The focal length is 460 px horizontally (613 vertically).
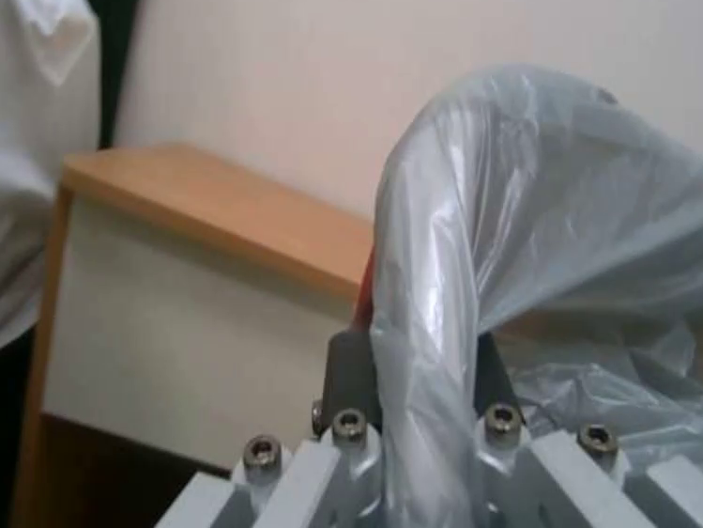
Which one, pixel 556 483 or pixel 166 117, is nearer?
pixel 556 483

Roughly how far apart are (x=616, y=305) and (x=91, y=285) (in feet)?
1.256

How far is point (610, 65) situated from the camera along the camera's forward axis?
697 millimetres

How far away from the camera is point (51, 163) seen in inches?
18.76

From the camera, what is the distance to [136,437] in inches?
16.18

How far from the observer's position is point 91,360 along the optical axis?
0.397 m

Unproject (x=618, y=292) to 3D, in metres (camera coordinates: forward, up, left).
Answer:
(0.168, -0.008, -0.101)

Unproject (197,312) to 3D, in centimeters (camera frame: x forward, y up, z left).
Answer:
(39.6, -3.1, 13.1)

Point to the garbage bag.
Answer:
(424, 318)

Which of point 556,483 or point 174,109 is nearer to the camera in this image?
point 556,483

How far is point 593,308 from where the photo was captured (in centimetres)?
17.1

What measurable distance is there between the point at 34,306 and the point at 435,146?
48.9 cm

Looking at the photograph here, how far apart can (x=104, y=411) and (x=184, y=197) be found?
0.514 feet

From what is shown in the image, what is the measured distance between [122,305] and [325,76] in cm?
40.5

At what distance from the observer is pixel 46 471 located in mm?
437

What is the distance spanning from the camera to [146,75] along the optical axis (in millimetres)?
668

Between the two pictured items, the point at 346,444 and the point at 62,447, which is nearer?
the point at 346,444

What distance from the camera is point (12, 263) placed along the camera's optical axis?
451 mm
